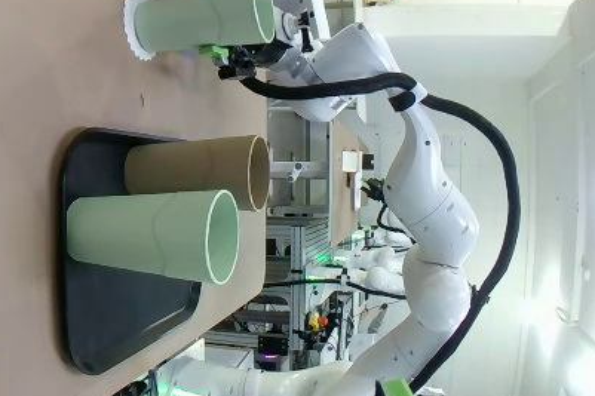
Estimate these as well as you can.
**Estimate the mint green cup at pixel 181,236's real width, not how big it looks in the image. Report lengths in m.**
0.067

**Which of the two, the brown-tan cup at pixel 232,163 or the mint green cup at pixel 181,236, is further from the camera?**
brown-tan cup

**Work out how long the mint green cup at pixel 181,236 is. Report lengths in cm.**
16.3

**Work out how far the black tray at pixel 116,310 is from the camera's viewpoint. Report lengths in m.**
0.606

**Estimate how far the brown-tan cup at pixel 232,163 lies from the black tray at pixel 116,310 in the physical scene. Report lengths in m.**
0.221

